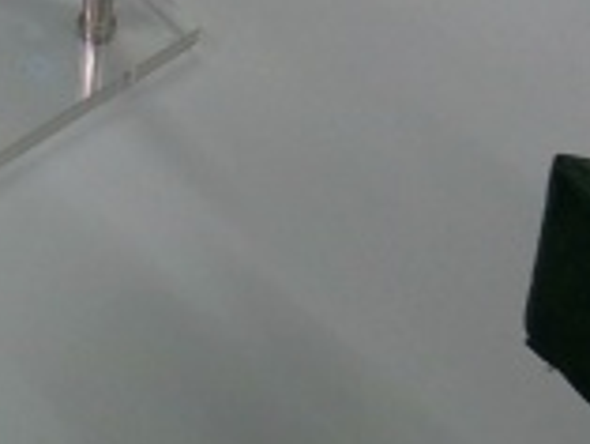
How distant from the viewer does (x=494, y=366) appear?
0.490 feet

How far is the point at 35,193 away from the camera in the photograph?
0.458ft

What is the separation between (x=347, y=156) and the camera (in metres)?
0.16

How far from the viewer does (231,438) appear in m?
0.13

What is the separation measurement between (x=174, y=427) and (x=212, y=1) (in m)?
0.09

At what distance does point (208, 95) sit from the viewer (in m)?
0.16

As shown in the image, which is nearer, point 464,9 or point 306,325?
point 306,325

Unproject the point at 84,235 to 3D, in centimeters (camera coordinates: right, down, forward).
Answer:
(-3.7, 0.2, 13.9)

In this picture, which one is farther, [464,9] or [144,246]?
[464,9]

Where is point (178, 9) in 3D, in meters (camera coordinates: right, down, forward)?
(-0.024, -0.044, 0.165)

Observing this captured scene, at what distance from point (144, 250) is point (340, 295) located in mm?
35

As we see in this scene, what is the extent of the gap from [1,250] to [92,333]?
21 millimetres

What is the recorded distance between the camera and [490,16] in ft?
0.61

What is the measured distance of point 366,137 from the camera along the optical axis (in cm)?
16.3

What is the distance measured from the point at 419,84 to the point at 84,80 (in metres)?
0.07

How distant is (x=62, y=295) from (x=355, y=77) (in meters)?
0.07

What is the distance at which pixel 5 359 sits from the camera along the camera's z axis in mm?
127

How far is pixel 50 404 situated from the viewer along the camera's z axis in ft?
0.41

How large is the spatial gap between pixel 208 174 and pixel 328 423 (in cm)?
4.7

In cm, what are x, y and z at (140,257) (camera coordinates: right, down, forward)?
(-2.7, 0.6, 14.0)
